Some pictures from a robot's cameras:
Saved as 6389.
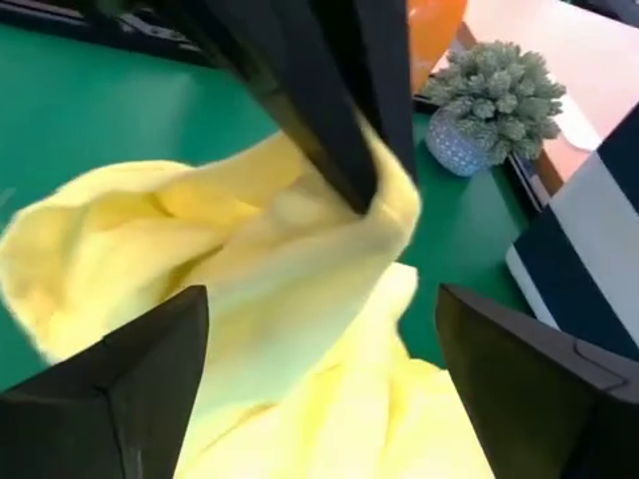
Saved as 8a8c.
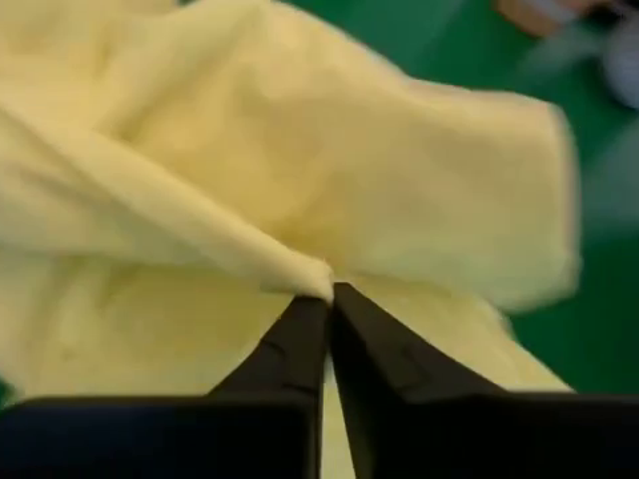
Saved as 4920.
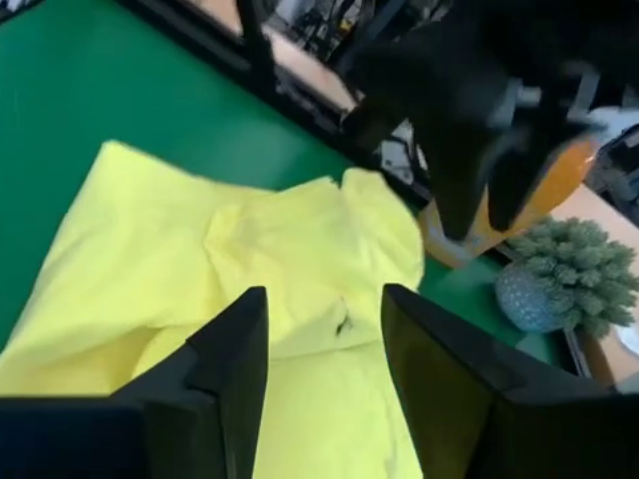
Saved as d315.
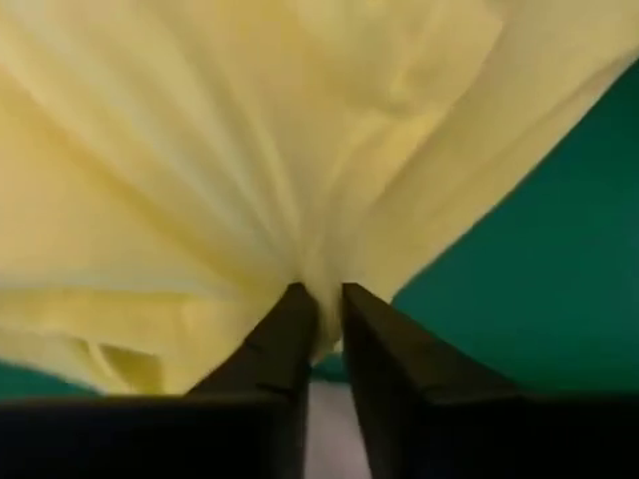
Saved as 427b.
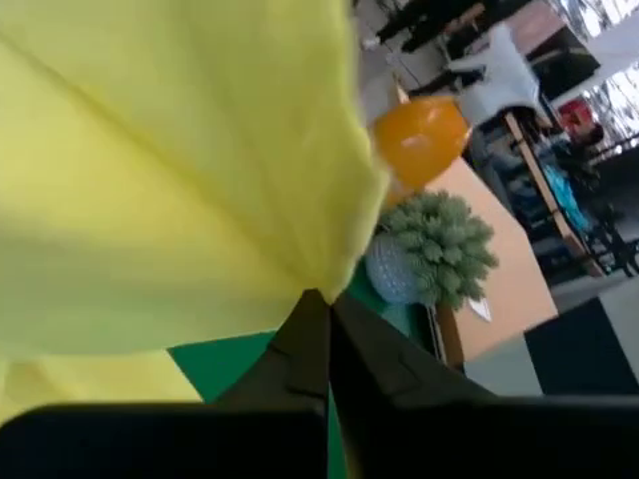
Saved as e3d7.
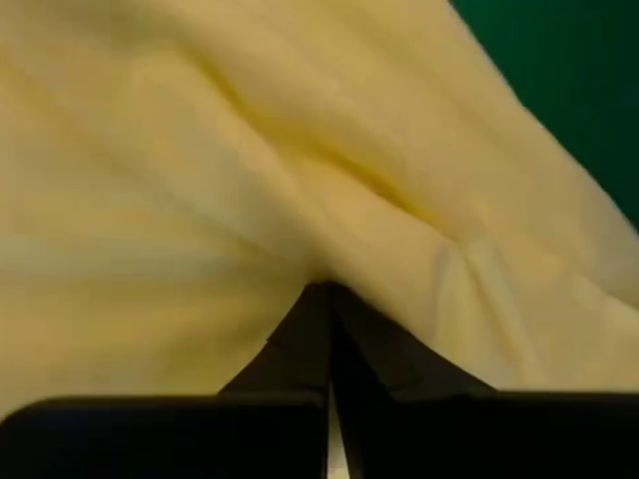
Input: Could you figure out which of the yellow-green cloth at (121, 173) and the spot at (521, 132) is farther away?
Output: The spot at (521, 132)
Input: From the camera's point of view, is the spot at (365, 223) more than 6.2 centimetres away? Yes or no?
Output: Yes
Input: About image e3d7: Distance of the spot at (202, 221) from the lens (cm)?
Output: 10.8 centimetres
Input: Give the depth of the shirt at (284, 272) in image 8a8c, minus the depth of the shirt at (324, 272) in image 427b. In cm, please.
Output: -3.2 centimetres
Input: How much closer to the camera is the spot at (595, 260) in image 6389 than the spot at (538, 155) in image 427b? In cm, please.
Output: 305.1 centimetres
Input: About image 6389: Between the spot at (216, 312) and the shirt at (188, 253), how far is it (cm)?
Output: 1.8 centimetres
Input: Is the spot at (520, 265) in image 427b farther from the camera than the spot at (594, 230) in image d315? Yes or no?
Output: Yes
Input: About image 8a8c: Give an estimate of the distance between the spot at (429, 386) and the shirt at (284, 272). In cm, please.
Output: 4.0 centimetres
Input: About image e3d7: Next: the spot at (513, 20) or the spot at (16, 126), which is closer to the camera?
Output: The spot at (16, 126)
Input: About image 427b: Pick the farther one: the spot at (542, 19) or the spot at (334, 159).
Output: The spot at (542, 19)
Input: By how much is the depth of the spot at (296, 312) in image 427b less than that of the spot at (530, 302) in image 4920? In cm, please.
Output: 43.7 centimetres
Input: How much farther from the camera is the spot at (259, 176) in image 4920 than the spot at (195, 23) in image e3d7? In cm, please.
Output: 32.3 centimetres
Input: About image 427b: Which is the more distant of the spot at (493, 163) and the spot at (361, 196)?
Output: The spot at (493, 163)
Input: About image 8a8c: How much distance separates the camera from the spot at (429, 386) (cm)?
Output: 6.1 centimetres
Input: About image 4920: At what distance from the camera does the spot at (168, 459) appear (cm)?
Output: 3.9 centimetres
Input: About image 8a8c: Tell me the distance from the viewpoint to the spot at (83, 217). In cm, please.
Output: 9.6 centimetres
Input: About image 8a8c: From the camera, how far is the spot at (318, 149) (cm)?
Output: 12.2 centimetres
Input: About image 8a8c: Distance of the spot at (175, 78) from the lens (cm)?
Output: 11.3 centimetres
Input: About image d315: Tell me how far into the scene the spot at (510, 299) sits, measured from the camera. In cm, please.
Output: 15.8 centimetres
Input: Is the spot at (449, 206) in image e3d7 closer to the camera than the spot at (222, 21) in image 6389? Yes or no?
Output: No
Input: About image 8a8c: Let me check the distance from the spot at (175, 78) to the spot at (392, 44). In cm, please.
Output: 24.0 centimetres
